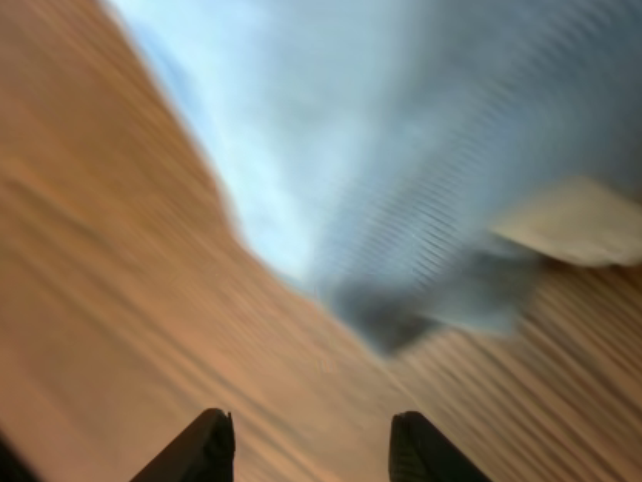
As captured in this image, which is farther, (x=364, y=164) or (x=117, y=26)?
(x=117, y=26)

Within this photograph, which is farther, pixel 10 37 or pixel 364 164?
pixel 10 37

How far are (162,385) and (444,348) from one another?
12.4 centimetres

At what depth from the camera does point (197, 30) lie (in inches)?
5.49

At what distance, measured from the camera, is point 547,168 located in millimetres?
108

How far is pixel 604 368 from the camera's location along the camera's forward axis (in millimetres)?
116

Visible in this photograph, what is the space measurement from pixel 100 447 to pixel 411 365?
18.5 centimetres

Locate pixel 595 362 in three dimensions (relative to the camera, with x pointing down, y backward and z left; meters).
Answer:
(0.028, -0.117, -0.064)

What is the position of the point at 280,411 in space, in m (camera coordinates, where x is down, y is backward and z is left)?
(0.060, -0.173, 0.014)

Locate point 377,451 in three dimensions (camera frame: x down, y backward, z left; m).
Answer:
(0.067, -0.157, -0.018)

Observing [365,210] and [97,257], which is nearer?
[365,210]

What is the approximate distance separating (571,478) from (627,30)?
10.7cm

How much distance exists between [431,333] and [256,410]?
78 millimetres

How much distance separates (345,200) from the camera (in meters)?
0.13

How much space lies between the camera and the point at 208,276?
0.553 ft

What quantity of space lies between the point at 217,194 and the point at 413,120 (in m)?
0.07

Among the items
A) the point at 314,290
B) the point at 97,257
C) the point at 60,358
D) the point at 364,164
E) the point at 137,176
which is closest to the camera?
the point at 364,164

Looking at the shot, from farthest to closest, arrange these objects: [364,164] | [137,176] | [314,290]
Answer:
1. [137,176]
2. [314,290]
3. [364,164]

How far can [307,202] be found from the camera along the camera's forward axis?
140mm

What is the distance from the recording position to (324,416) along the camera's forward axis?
0.16 m

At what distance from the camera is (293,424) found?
172 mm

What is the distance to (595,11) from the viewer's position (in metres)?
0.10

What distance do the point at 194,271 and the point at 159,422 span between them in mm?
83
